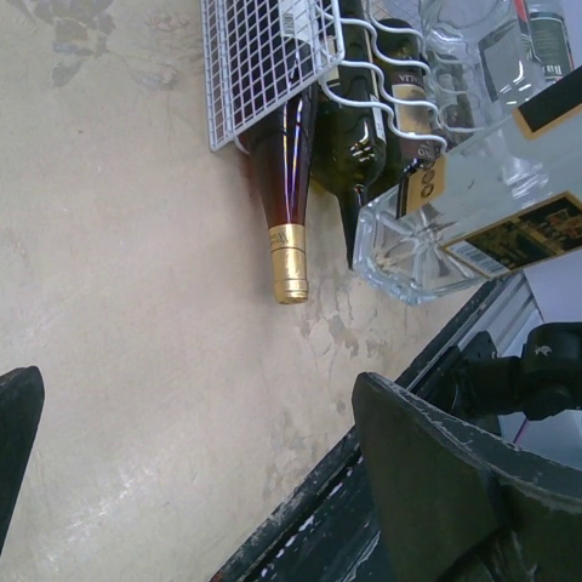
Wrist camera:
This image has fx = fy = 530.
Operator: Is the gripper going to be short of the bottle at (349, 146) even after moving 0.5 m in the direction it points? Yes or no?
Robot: no
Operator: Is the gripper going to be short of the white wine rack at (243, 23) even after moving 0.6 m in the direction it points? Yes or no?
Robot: no
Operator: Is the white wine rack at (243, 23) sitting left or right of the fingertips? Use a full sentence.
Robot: Horizontally, the white wine rack at (243, 23) is offset from the gripper to the right.
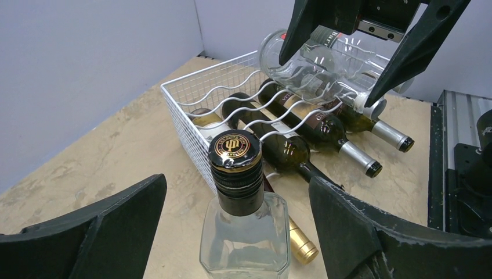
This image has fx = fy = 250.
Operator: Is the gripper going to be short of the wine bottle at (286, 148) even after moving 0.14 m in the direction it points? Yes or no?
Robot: yes
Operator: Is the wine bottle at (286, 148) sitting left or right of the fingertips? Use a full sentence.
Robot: Horizontally, the wine bottle at (286, 148) is offset from the gripper to the right.
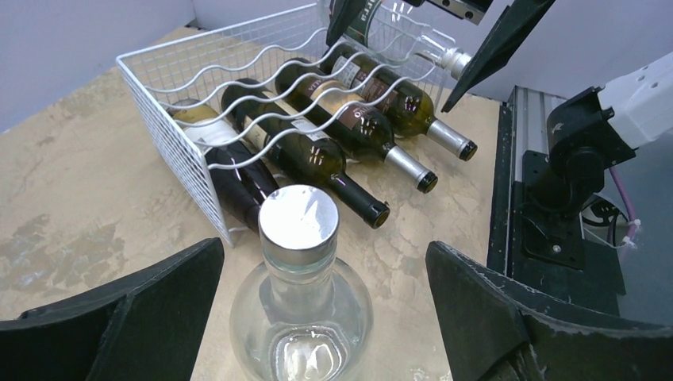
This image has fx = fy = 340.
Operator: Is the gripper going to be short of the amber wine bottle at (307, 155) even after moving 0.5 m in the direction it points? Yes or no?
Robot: no
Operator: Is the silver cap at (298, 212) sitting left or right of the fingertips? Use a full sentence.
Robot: Horizontally, the silver cap at (298, 212) is offset from the gripper to the left.
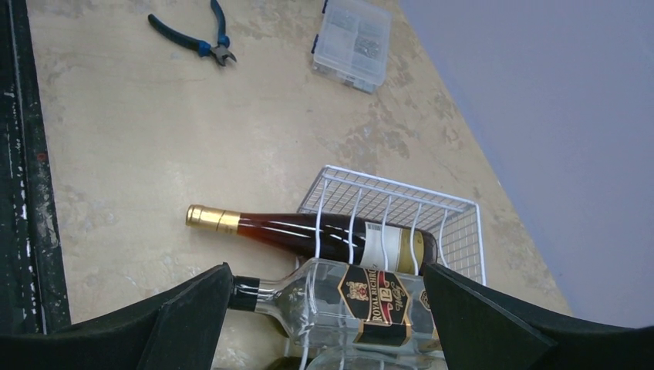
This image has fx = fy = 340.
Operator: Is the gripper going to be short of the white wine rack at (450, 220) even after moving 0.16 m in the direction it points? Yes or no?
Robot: yes
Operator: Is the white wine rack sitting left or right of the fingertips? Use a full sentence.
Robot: Horizontally, the white wine rack is offset from the gripper to the right.
